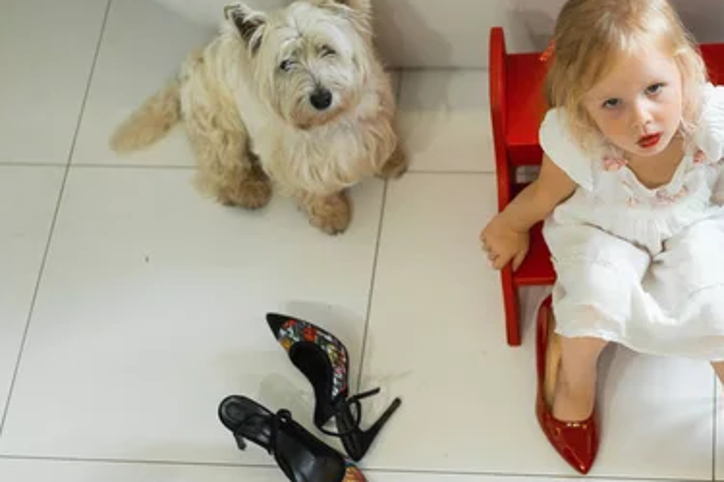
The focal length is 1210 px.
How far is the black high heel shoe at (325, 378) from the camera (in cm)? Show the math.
Opposite edges: (265, 315), (382, 428)
True size parallel to the image plane ≈ 24.9 cm
Size in pixels = sqrt((382 - 265)^2 + (428 - 315)^2) = 163 px
Distance from the camera = focal length * true size / size in pixels = 1210 * 24.9 / 163 = 184.8 cm
